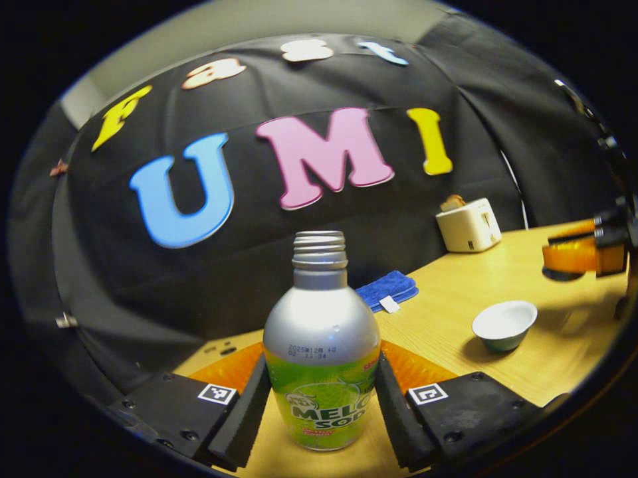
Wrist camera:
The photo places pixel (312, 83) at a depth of 515 mm.
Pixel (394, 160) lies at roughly 601 mm from the camera.
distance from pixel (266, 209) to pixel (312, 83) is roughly 504 mm
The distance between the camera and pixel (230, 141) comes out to 489 mm.
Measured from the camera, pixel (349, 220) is 583 mm away.
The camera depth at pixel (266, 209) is 526 mm.
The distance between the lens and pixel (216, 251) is 510 mm.
